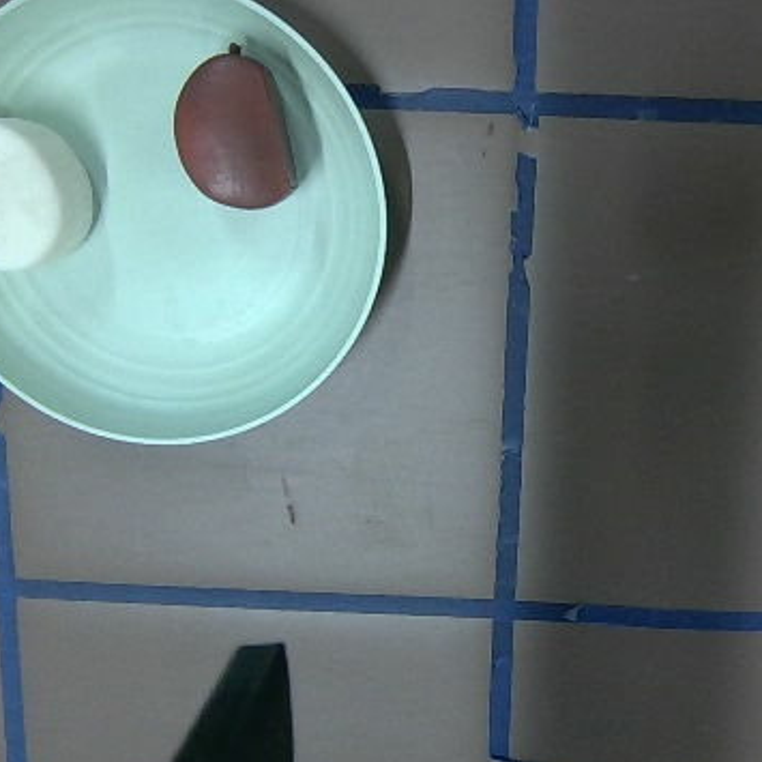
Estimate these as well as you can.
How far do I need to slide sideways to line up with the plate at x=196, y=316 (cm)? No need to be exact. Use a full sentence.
Lining my fingers up with the plate at x=196, y=316 takes a sideways move of 16 cm left.

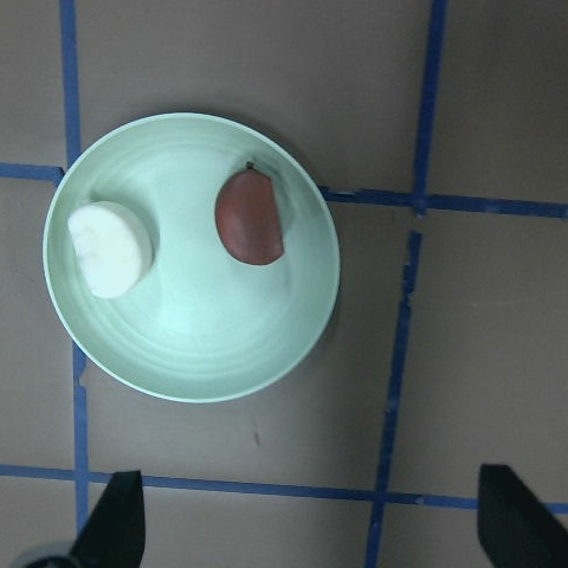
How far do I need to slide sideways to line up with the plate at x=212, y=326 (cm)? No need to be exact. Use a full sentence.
Lining my fingers up with the plate at x=212, y=326 takes a sideways move of 5 cm left.

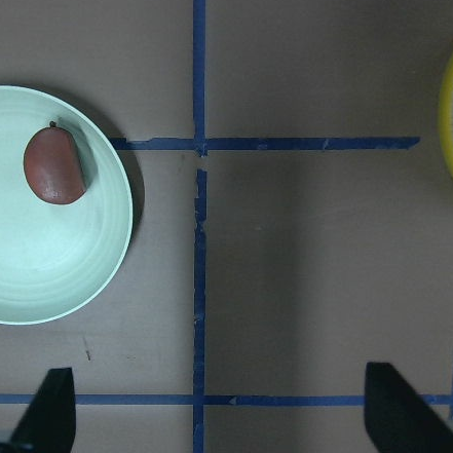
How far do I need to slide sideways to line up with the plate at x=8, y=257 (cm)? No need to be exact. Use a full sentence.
Lining my fingers up with the plate at x=8, y=257 takes a sideways move of 17 cm left.

